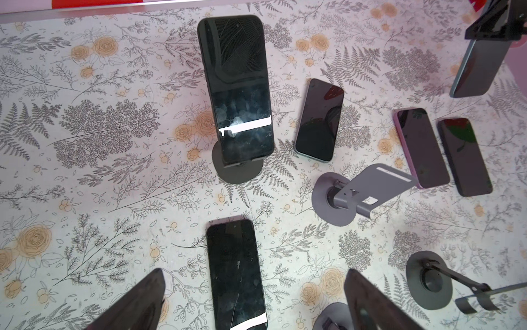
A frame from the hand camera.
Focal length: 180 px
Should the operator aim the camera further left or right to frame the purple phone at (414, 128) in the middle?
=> right
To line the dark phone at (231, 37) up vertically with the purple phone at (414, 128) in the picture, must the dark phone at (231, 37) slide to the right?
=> yes
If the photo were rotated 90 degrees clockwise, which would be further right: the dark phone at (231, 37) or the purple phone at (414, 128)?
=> the dark phone
